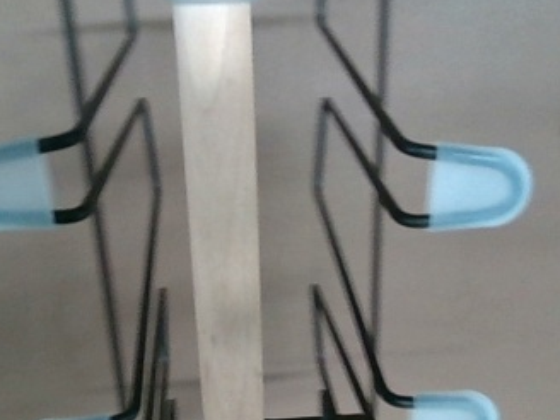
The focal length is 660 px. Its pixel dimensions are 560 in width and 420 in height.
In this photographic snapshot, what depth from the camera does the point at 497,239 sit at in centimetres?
44.4

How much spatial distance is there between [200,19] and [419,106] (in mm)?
322

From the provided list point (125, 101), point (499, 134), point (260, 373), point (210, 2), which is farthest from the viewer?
point (499, 134)

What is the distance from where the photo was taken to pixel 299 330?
44.6 cm

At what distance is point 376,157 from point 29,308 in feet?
0.794

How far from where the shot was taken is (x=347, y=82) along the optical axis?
1.333 ft

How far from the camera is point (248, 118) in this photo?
11.9 cm

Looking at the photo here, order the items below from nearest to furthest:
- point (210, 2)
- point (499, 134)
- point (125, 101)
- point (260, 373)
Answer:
1. point (210, 2)
2. point (260, 373)
3. point (125, 101)
4. point (499, 134)

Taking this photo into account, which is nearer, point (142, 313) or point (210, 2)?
point (210, 2)

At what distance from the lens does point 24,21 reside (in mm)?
379

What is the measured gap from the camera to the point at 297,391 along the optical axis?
458 mm

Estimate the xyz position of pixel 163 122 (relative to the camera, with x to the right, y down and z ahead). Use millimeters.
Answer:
(-70, -53, 402)

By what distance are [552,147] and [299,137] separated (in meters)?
0.166

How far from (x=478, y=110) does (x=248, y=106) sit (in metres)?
0.332

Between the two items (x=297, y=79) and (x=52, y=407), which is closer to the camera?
(x=297, y=79)

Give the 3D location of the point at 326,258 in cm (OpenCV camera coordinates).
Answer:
(3.1, 3.2, 43.4)

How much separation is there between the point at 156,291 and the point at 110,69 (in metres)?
0.142

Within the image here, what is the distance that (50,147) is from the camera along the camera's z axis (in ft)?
1.019

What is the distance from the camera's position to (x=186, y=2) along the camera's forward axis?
11.0cm

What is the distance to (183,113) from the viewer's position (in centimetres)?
11.8

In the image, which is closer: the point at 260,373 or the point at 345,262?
the point at 260,373

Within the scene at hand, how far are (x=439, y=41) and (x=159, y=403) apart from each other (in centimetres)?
27.5

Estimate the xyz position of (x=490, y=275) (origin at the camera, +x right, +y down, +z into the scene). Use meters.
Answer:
(0.144, 0.045, 0.450)
